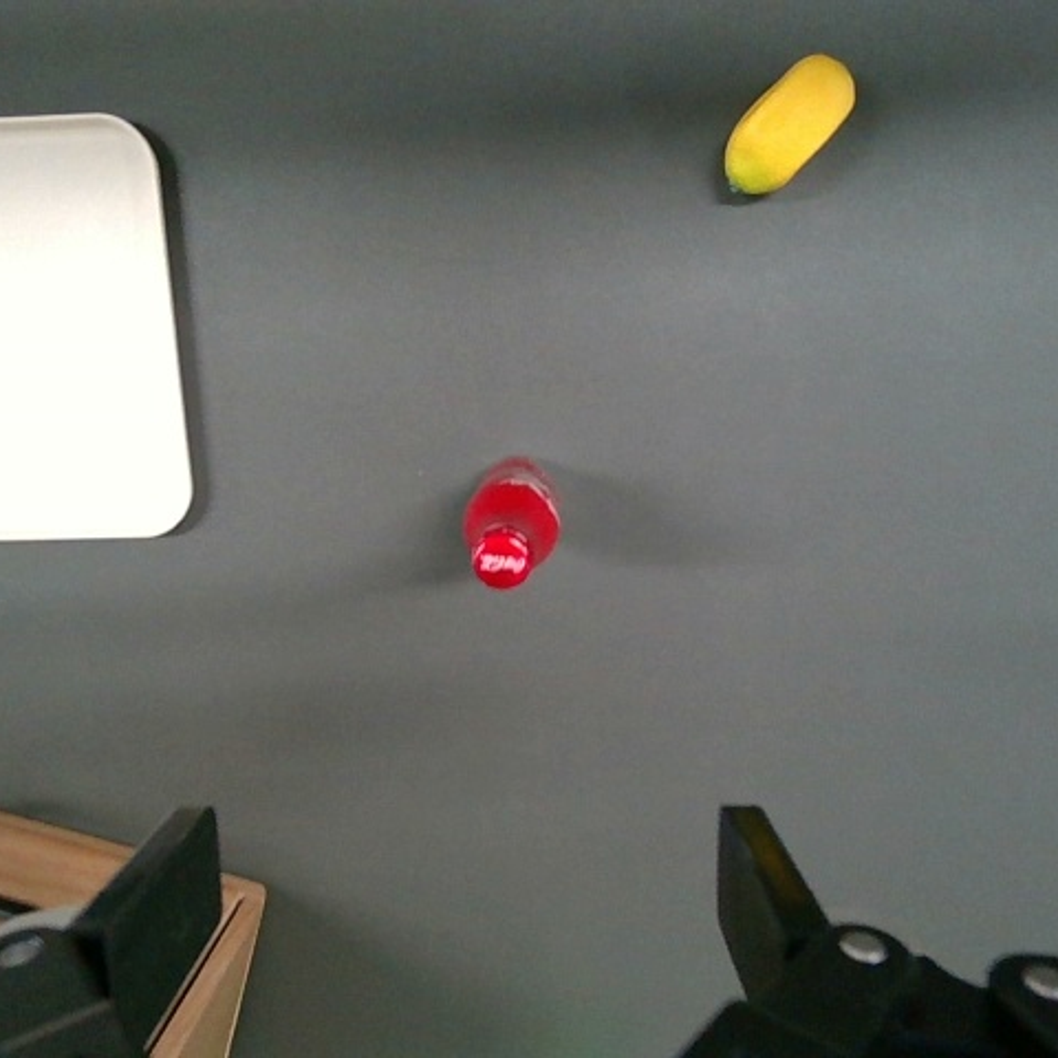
Input: Is the yellow lemon-like fruit at (790, 122) wider than 2 cm in width?
Output: Yes.
Input: For reaching the coke bottle, does the yellow lemon-like fruit at (790, 122) go up or down in the picture?
Output: down
Input: which direction does the yellow lemon-like fruit at (790, 122) need to be dragged to reach the coke bottle, right or left?
Output: left
